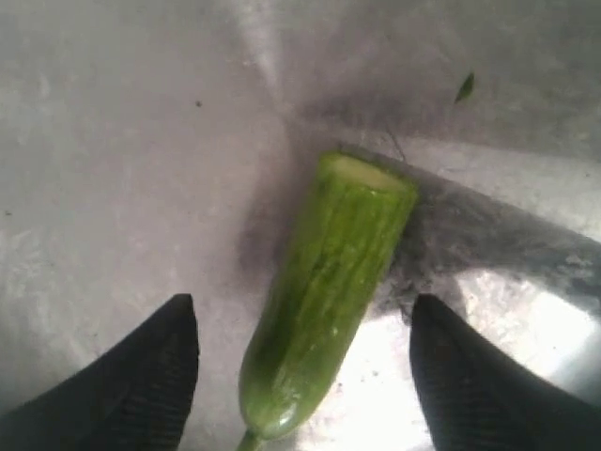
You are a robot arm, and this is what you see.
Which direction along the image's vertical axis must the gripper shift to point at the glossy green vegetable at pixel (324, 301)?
Up.
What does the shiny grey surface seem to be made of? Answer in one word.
metal
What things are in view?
a cut green vegetable, gripper fingers, a small green scrap, a grey surface
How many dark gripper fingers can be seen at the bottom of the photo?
two
